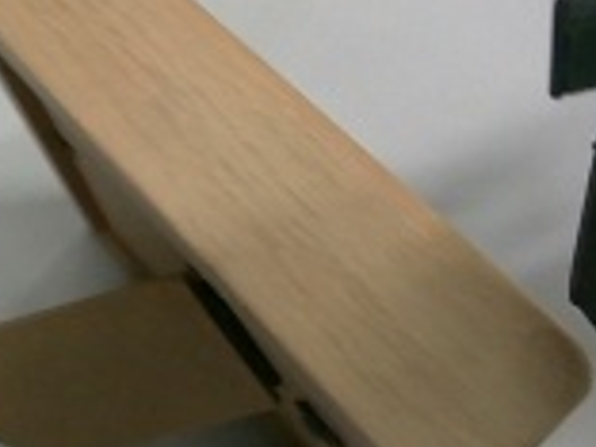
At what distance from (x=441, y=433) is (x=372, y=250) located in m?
0.03

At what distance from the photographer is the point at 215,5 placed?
1.066 ft

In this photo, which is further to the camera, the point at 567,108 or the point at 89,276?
the point at 567,108

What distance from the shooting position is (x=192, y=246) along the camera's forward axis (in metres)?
0.12

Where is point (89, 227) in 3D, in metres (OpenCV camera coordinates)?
(-0.062, 0.001, 0.241)

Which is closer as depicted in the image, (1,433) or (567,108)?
(1,433)

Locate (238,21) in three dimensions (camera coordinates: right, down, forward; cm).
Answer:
(-2.4, -8.0, 32.3)

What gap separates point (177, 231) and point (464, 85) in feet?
0.78

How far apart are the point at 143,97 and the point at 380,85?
0.21m

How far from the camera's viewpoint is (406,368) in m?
0.11

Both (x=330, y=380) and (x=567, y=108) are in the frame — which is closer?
(x=330, y=380)

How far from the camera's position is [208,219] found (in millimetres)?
117

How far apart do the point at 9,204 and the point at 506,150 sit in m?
0.18

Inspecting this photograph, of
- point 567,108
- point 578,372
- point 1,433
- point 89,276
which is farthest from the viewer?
point 567,108

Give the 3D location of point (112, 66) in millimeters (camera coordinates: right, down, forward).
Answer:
(-29, -24, 125)

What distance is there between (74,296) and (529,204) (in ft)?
0.53

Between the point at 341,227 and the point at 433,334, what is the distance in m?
0.02

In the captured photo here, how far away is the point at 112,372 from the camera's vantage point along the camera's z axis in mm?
170

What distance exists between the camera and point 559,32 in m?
0.14

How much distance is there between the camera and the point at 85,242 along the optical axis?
0.24m

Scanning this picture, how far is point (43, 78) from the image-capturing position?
0.404 feet

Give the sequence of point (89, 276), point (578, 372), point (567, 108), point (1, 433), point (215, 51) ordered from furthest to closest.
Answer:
point (567, 108)
point (89, 276)
point (1, 433)
point (215, 51)
point (578, 372)

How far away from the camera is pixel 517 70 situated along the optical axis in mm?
351
